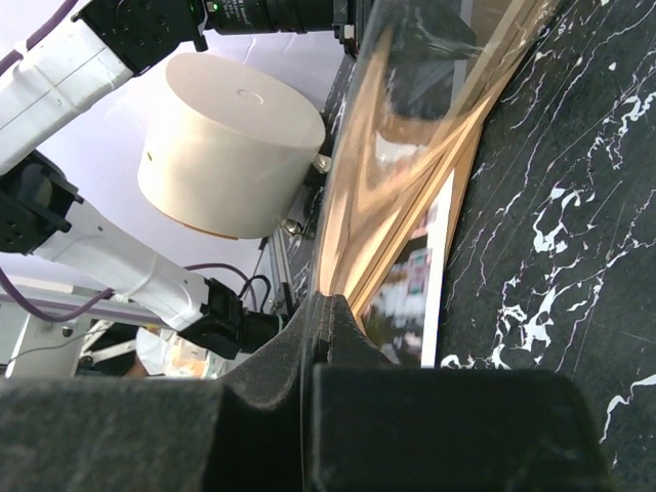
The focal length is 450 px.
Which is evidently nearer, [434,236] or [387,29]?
[387,29]

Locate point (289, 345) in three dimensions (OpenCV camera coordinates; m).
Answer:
(-0.008, 0.022, 0.096)

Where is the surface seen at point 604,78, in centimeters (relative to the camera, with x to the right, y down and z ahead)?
(15.6, -9.4, 24.2)

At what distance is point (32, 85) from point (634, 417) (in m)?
0.461

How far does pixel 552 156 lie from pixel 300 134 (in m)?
0.429

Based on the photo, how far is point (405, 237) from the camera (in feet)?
1.280

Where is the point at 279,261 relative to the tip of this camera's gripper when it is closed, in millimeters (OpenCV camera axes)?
(-85, 10, 654)

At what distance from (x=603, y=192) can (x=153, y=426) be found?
254 millimetres

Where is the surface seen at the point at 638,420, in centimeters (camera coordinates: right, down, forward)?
(13.4, 7.6, 18.4)

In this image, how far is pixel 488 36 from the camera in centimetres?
31.4

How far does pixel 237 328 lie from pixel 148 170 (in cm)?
25.3

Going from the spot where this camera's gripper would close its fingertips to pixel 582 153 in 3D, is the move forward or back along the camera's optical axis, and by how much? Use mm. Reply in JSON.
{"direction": "forward", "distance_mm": 95}

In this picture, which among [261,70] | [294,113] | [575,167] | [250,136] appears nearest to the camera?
[575,167]

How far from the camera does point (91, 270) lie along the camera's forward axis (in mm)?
504

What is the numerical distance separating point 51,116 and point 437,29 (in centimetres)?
32.2

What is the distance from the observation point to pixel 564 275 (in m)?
0.237

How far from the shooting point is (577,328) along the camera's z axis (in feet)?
0.728

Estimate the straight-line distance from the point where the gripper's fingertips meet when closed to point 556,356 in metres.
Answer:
0.152

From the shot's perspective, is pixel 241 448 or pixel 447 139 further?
pixel 447 139

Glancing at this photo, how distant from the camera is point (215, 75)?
2.083 ft

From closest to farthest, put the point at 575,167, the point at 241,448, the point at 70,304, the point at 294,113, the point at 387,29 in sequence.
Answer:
the point at 241,448, the point at 575,167, the point at 387,29, the point at 294,113, the point at 70,304

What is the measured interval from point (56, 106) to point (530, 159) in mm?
374

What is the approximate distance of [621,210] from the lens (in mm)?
214

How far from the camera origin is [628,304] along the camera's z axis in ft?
0.655

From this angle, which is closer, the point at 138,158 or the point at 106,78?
the point at 106,78

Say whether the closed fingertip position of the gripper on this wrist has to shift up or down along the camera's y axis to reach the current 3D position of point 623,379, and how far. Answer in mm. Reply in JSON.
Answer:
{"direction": "down", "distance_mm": 42}

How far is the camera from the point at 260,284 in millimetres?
877
